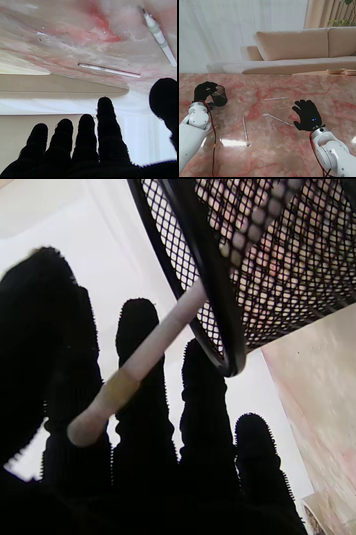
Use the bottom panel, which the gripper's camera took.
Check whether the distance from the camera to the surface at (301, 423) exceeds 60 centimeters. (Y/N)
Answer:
N.
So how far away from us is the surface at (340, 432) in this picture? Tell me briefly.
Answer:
Around 29.0 centimeters.
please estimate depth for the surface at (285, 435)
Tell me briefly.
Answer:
About 47.4 centimeters from the camera.
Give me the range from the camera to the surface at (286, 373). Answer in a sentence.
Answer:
Its depth is about 35.9 centimeters.
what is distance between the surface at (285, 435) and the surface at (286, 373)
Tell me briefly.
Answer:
16.4 centimeters or so.
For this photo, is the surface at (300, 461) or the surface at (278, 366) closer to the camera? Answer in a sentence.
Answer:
Pretty sure it's the surface at (278, 366).
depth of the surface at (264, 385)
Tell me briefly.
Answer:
Close to 44.8 centimeters.
